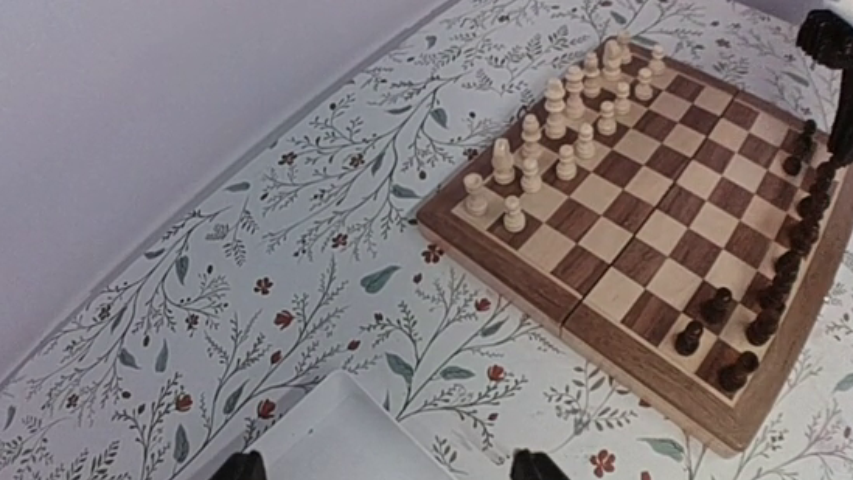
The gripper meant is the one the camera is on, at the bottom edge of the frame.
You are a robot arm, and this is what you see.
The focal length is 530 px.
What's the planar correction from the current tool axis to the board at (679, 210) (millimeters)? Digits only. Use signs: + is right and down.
[210, 61]
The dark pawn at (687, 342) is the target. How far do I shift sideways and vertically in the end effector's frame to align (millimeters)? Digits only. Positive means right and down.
[177, 102]
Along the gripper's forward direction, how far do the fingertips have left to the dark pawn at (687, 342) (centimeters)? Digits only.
15.2
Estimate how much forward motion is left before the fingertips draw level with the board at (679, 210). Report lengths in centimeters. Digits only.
24.8
